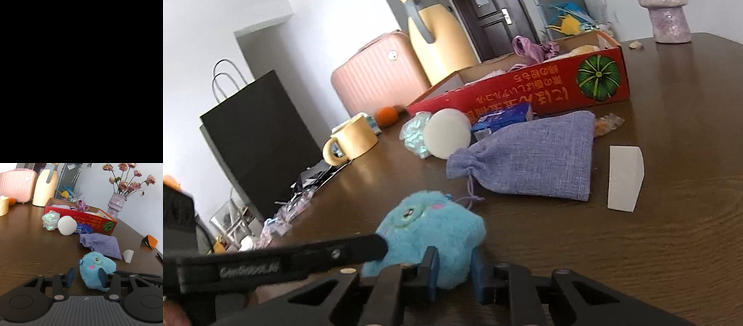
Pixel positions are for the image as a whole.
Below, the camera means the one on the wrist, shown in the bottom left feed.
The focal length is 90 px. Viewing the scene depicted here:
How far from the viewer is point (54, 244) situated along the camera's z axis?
0.252 metres

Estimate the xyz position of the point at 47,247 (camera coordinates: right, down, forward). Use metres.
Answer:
(-0.089, 0.006, 0.235)

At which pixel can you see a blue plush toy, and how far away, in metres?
(95, 269), 0.161 metres

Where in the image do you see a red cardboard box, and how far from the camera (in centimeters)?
[82, 217], 36.4 centimeters

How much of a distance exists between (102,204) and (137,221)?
0.748 metres

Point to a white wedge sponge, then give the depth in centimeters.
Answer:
[128, 255], 27.6 centimeters

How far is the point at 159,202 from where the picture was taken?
0.504 meters

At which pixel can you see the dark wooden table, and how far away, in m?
(18,244), 0.206 m

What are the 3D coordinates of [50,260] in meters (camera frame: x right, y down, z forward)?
(-0.069, 0.036, 0.200)

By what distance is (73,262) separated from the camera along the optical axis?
0.716ft

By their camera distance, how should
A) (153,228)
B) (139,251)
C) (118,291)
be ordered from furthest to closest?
1. (153,228)
2. (139,251)
3. (118,291)

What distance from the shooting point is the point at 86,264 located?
17.2 centimetres

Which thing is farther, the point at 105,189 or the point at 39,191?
the point at 105,189

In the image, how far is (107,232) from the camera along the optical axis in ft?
1.432

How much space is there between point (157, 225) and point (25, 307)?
83.5cm

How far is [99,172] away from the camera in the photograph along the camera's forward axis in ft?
4.520

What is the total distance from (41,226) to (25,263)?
0.596ft

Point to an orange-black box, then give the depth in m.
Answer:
[149,242], 0.533 m

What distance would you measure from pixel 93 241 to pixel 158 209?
69.3 cm

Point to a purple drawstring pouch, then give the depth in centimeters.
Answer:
(100, 244), 27.1 centimeters

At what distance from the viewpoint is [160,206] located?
1.650ft

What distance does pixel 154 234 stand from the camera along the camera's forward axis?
58.1 cm

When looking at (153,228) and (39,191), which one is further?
(153,228)
